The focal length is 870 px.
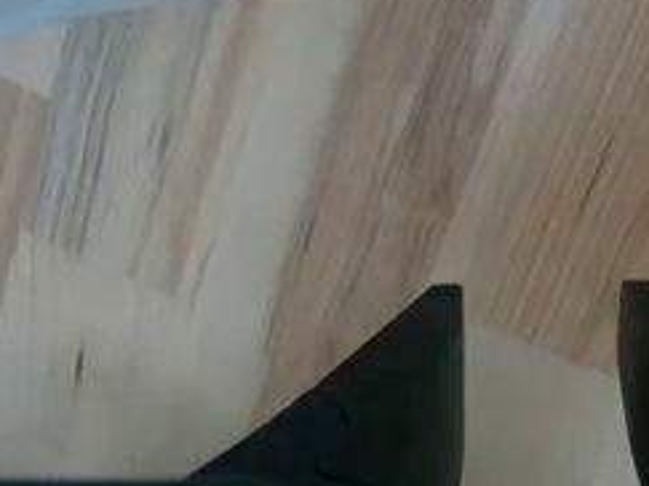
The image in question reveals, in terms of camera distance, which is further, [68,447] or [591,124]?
[68,447]

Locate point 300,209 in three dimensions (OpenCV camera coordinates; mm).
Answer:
(-4, -7, 174)

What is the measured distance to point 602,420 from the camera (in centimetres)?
16.1

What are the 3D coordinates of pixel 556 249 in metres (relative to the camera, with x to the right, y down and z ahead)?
(0.043, 0.001, 0.156)

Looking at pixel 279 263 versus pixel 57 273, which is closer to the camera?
pixel 279 263

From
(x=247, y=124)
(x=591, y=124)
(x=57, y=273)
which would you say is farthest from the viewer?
(x=57, y=273)

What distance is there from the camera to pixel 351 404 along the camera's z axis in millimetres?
74

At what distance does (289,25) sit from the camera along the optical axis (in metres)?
0.166

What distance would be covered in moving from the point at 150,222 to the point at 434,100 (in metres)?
0.066

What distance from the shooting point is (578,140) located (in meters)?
0.150

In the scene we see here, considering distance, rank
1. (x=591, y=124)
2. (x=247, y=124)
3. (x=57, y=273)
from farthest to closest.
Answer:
1. (x=57, y=273)
2. (x=247, y=124)
3. (x=591, y=124)

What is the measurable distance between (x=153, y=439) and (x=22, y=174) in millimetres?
63

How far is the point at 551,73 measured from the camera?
0.489 feet

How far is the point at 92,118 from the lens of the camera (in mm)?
186

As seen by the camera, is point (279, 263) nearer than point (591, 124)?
No

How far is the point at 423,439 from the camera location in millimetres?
70

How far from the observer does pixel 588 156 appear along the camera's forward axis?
150 mm

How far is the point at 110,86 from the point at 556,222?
94 mm

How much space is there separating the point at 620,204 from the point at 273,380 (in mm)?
80

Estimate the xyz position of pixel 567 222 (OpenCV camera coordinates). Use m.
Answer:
(0.045, -0.004, 0.154)

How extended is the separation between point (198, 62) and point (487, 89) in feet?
0.190

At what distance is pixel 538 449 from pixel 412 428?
107mm

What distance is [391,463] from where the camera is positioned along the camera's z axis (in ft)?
0.209
